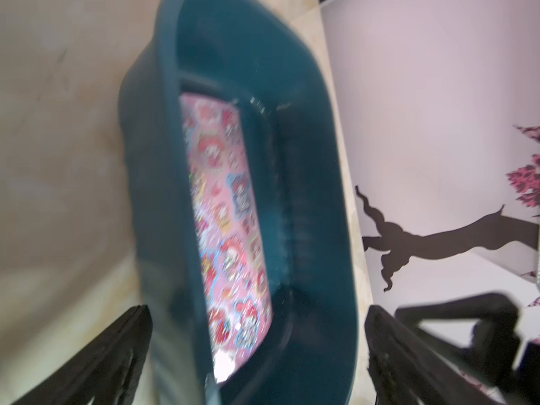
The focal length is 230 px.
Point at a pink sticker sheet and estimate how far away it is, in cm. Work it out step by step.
Pixel: (234, 280)
Endpoints: (211, 98), (245, 361)
Span in the image = √((245 - 211)² + (361 - 98)²) = 265 px
Real span ≈ 17.8 cm
Depth = focal length · real span / span in the image = 230 · 17.8 / 265 = 15.4 cm
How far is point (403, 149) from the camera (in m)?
0.464
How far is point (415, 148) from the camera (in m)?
0.452
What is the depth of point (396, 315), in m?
0.199
